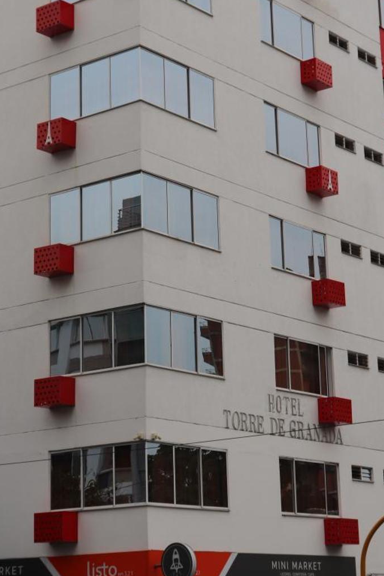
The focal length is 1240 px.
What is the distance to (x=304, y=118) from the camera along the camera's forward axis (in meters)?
39.5

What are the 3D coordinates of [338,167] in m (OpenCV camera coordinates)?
(4.77, -3.96, 40.63)

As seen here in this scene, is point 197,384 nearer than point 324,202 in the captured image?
Yes

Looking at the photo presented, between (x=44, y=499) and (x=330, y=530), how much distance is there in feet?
29.2

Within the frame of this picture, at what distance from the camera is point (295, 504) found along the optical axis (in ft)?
118

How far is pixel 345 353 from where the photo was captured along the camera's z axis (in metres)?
39.2

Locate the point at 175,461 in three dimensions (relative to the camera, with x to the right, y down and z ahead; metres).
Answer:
(-0.43, 4.41, 31.69)

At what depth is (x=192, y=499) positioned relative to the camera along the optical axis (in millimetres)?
32070

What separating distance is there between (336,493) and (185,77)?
13214 millimetres

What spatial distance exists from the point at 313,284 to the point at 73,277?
8.42 m

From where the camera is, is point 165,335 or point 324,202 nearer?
point 165,335

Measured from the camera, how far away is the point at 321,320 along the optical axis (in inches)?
1511

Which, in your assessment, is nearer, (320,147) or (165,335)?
(165,335)

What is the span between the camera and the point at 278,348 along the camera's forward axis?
36.4m

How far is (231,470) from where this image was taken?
3346 centimetres

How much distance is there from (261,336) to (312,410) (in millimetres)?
3217

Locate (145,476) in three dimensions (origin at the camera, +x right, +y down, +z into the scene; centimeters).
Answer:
(-114, 465, 3080)

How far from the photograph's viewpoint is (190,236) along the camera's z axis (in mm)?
33641

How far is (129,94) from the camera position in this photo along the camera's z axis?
3302cm

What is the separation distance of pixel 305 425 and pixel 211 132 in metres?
9.09

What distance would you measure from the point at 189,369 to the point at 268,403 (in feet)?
11.9
